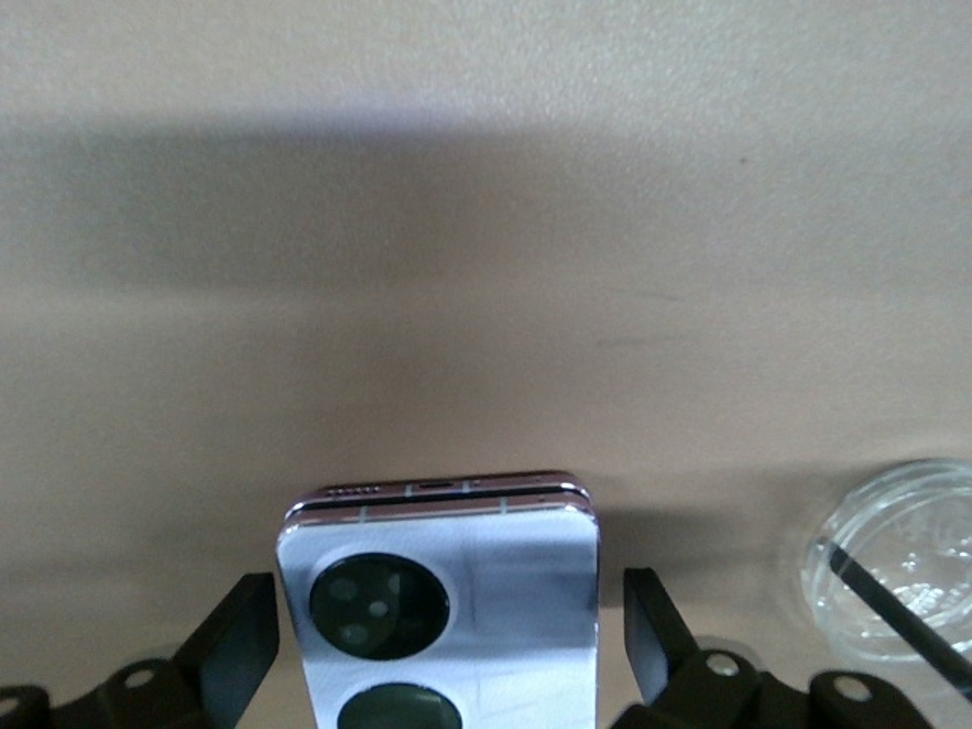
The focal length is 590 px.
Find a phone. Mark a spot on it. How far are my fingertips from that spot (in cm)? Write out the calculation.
Where the fingertips would meet: at (450, 580), depth: about 16.4 cm
Phone: at (444, 593), depth: about 13.4 cm
Forward = object depth - fingertip depth = 13.4 - 16.4 = -3.0 cm
Right of the fingertips: about 0.0 cm
Down from the fingertips: about -0.8 cm
Total distance = sqrt(forward^2 + right^2 + down^2) = sqrt((-3.0)^2 + 0.0^2 + (-0.8)^2) = 3.1 cm
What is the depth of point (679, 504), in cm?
14.4
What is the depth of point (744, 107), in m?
0.11
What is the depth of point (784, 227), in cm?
12.1
